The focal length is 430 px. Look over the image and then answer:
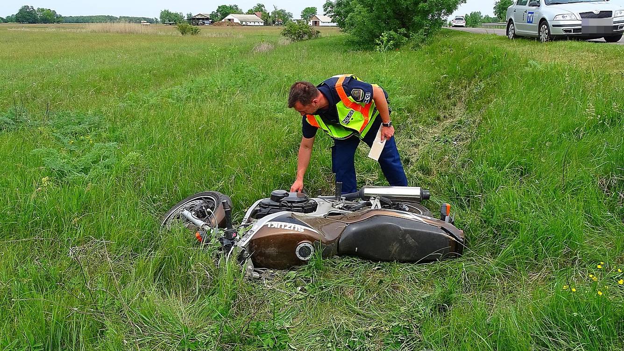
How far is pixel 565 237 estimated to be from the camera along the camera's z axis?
3.27m

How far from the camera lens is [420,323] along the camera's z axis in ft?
9.09

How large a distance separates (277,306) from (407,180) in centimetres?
261

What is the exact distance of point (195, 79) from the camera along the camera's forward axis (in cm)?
923

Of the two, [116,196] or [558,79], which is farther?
[558,79]

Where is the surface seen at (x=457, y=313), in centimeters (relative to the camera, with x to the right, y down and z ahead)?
(93, 88, 272)

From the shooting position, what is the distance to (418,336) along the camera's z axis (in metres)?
2.67

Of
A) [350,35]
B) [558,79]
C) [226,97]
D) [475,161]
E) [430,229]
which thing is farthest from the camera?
[350,35]

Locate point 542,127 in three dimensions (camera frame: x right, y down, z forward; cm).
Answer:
(260, -54, 484)

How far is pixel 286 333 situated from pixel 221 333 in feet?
1.34

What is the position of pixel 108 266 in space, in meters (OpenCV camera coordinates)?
(-1.48, 0.66, 3.11)

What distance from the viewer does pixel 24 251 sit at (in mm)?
3262

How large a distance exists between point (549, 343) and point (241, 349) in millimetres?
1775

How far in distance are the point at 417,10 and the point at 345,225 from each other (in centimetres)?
1339

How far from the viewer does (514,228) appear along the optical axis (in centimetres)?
356

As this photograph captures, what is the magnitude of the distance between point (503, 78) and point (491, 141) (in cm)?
238

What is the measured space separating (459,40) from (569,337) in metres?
11.3

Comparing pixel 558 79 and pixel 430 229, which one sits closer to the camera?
pixel 430 229

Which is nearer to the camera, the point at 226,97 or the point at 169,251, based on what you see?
the point at 169,251

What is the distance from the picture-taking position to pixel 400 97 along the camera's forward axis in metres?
6.70

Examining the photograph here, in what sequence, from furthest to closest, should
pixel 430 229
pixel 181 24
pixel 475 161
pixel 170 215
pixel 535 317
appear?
pixel 181 24
pixel 475 161
pixel 170 215
pixel 430 229
pixel 535 317

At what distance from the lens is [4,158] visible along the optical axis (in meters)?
4.70

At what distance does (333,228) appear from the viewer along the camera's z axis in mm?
3309
